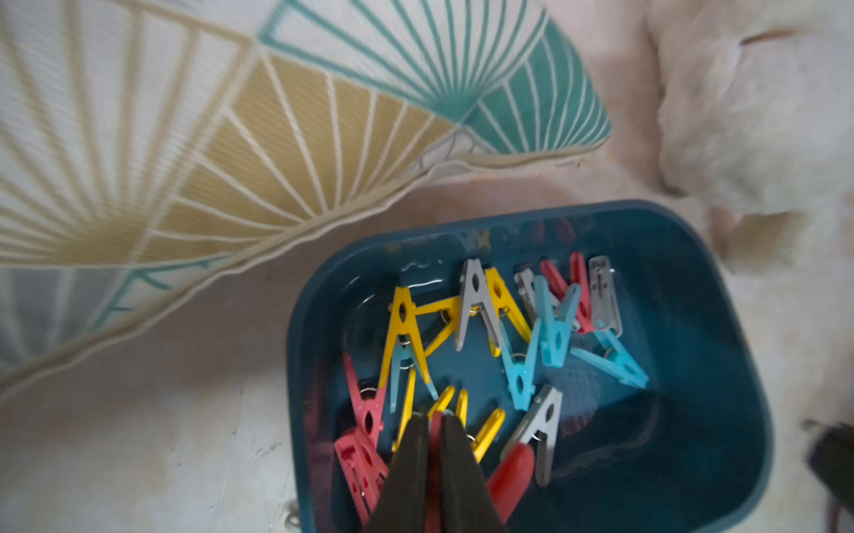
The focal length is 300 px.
Q: relative to the grey floor clothespin seen at 538,426, is the pillow seen at 215,128 left or right in the picture?
A: Left.
Q: On screen, must the pillow seen at 215,128 move down or up to reach the grey floor clothespin seen at 538,426?
A: Down.
Q: To get to the red clothespin seen at 366,407 in this view, which way must the pillow seen at 215,128 slide, left or right?
A: Right.
